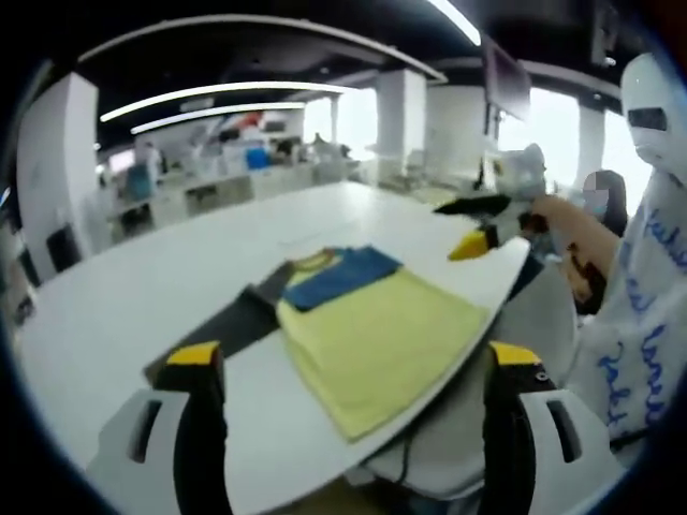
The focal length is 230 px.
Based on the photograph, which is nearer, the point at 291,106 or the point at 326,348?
the point at 326,348

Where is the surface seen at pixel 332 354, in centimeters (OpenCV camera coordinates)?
(-3.2, 16.9, 34.2)

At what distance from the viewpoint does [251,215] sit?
930mm

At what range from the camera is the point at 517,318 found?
1.174 ft

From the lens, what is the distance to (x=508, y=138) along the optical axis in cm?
304.6

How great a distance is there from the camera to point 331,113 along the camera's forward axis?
5.386 m

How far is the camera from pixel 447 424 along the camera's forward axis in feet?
0.738

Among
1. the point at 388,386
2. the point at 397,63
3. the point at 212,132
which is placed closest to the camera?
the point at 388,386

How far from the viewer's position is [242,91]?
4390 mm

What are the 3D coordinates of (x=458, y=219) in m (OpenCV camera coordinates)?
(0.465, -0.134, 0.914)

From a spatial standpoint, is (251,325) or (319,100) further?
(319,100)

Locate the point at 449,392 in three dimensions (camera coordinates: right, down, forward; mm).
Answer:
(146, 214, 273)

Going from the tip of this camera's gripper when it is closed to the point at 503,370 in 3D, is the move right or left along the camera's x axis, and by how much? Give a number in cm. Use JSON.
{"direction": "right", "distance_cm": 6.4}

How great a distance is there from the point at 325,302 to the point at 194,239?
0.614 m

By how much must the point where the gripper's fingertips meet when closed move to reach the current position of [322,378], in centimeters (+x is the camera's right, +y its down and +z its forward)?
(-4.1, 14.0, 17.6)

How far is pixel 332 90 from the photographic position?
4969mm

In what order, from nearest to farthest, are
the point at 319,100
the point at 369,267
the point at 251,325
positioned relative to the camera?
the point at 251,325, the point at 369,267, the point at 319,100

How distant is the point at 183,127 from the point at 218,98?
1.231 meters

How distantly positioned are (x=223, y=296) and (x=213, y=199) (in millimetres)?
4437

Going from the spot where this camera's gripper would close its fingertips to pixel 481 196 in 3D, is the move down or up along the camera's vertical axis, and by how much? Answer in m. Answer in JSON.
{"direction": "up", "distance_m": 0.136}

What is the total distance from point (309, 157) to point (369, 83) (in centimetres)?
337.5

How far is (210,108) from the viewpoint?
436.8 cm

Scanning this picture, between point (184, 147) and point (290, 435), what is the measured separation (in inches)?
265.71

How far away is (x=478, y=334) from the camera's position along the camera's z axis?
0.367 metres

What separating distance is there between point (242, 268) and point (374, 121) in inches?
199.69

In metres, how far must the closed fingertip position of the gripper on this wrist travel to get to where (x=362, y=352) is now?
0.254

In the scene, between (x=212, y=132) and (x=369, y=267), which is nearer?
(x=369, y=267)
